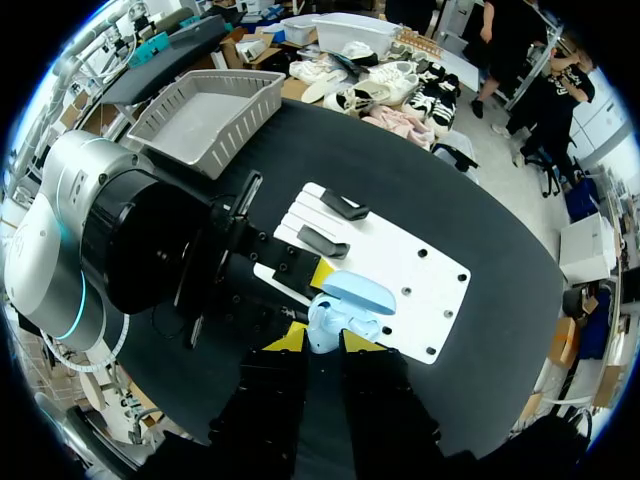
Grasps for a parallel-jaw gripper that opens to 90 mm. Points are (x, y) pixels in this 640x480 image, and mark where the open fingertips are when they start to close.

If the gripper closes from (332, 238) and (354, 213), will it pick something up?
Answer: No

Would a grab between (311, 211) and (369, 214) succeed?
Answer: No

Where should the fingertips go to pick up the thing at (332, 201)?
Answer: [[335, 222], [350, 198]]

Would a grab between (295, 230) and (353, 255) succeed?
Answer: Yes

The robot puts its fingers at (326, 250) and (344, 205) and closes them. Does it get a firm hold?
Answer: No

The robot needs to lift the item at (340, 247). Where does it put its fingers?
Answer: [[314, 260], [330, 232]]

